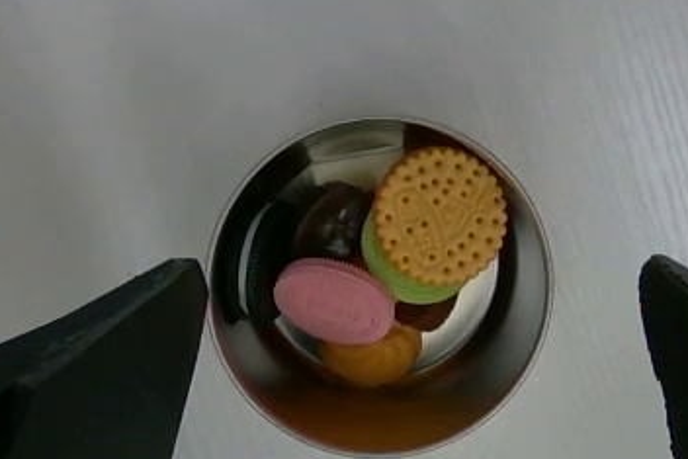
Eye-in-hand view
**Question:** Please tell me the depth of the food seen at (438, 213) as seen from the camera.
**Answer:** Around 25.2 centimetres.

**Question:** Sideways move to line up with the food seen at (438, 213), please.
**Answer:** Looks like 0.8 centimetres to the right.

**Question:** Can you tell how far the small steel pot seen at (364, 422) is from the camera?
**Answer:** 27.4 centimetres, roughly.

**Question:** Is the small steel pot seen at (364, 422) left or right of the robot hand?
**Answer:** Left, judging by the image.

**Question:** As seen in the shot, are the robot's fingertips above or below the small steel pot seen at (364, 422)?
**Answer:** The robot's fingertips appear above the small steel pot seen at (364, 422) in the shot.

